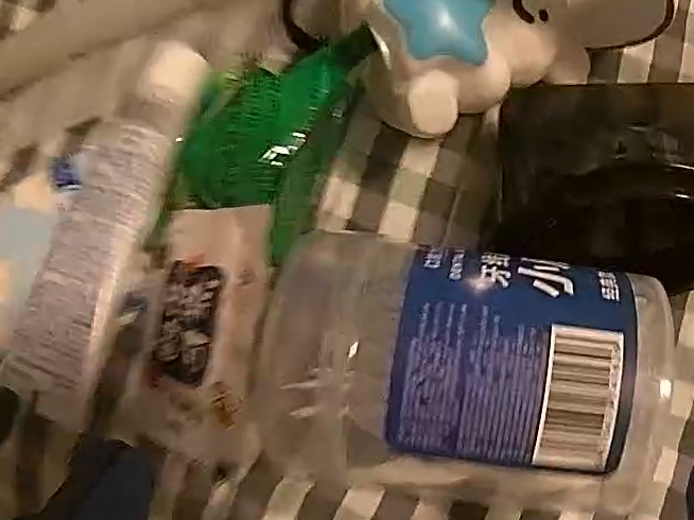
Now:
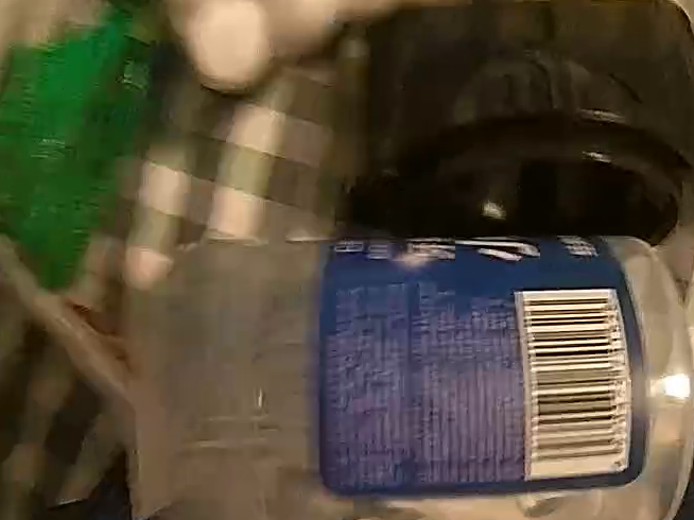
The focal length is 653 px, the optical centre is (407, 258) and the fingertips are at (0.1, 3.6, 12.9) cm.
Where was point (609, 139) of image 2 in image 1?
[692, 184]
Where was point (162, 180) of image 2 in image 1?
[335, 194]
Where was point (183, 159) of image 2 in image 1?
[355, 175]
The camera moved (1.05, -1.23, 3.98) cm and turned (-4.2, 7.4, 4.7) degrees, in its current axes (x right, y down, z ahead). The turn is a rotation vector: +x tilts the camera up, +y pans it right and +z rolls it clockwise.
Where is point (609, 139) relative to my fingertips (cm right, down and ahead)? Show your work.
In image 1: (692, 184)
Lens distortion: too large to triangulate
Depth ≈ 9.8 cm
Right of the camera ≈ 3.2 cm
Down from the camera ≈ -1.9 cm
From the fingertips = (right, down, depth) - fingertips = (3.2, -1.9, 9.8) - (0.1, 3.6, 12.9) = (3.1, -5.5, -3.1) cm
Between the fingers? no
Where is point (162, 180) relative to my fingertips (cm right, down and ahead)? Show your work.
In image 1: (335, 194)
Lens distortion: too large to triangulate
Depth ≈ 12.7 cm
Right of the camera ≈ -5.0 cm
Down from the camera ≈ -1.6 cm
From the fingertips = (right, down, depth) - fingertips = (-5.0, -1.6, 12.7) - (0.1, 3.6, 12.9) = (-5.1, -5.2, -0.2) cm
Between the fingers? no
